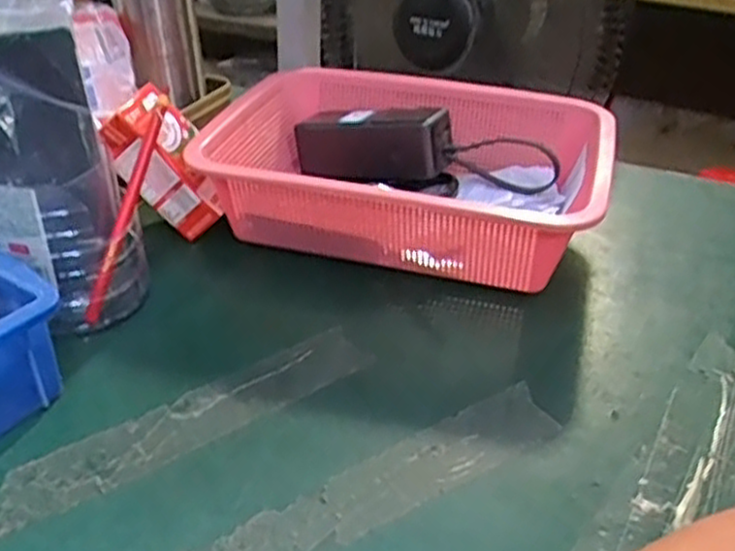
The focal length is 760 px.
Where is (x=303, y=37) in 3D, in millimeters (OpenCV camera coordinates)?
(-58, -212, 681)

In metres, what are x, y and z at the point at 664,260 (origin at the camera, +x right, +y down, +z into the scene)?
(0.228, -0.012, 0.586)

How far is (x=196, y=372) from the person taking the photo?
18.81 inches

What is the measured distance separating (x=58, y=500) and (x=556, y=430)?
27.3cm

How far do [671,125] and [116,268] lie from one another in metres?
1.648

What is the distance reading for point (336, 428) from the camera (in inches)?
17.26

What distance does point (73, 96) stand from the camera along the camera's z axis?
48.7 centimetres

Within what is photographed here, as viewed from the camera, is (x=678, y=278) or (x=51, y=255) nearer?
(x=51, y=255)

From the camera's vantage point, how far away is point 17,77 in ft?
1.545

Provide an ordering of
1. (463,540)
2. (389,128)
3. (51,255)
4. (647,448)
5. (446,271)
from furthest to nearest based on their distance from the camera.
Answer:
(389,128) > (446,271) > (51,255) > (647,448) > (463,540)

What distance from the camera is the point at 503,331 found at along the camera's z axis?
507 mm

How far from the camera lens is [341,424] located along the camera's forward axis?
44.0 centimetres

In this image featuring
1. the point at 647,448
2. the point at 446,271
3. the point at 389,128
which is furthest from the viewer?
the point at 389,128

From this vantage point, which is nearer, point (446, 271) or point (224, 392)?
point (224, 392)

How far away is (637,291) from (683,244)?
0.283 feet

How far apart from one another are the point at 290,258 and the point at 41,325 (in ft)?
0.672

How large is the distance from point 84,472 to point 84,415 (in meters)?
0.046

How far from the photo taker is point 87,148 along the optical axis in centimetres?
49.3

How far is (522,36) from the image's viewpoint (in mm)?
822

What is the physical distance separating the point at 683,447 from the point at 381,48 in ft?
1.902

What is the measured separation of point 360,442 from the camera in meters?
0.430

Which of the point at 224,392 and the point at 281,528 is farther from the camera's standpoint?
the point at 224,392

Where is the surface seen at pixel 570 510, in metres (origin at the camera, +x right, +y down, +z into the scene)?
(0.105, 0.122, 0.395)
